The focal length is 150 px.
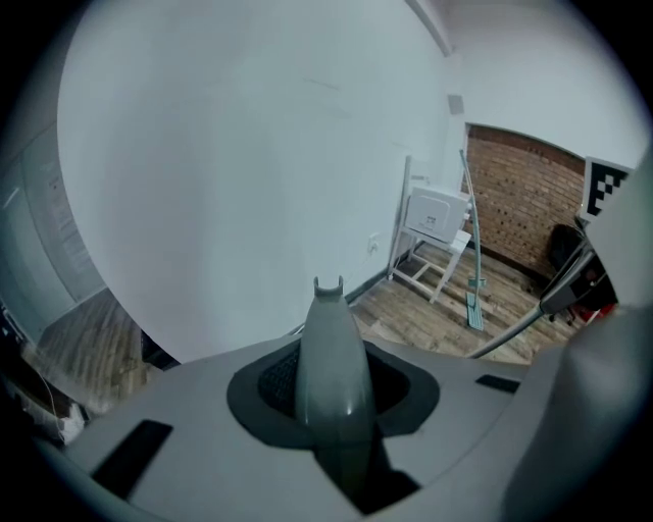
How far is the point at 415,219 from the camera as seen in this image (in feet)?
2.610

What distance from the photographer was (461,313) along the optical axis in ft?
2.658

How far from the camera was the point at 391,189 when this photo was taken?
2.470 ft

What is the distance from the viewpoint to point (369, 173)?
0.603 meters

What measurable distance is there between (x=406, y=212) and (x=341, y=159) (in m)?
0.575

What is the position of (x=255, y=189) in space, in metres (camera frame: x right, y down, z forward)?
(-0.187, -0.182, 0.358)

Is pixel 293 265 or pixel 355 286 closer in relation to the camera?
pixel 293 265

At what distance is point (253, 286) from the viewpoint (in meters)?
0.470

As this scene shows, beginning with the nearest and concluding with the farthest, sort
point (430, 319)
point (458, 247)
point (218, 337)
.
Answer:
point (218, 337), point (458, 247), point (430, 319)

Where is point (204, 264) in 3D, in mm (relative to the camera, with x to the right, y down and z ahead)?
(-325, 15, 344)

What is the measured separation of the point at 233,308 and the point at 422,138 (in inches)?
54.91

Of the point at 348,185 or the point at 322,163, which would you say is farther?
the point at 348,185

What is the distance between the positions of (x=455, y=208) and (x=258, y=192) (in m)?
0.838

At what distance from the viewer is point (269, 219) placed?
41.9cm

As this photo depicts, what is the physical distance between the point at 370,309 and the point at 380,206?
0.608 metres

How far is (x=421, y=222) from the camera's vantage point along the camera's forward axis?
0.773 m

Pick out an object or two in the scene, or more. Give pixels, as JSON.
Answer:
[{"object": "grey handle", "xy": [329, 346]}]

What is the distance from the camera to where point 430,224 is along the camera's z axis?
29.07 inches
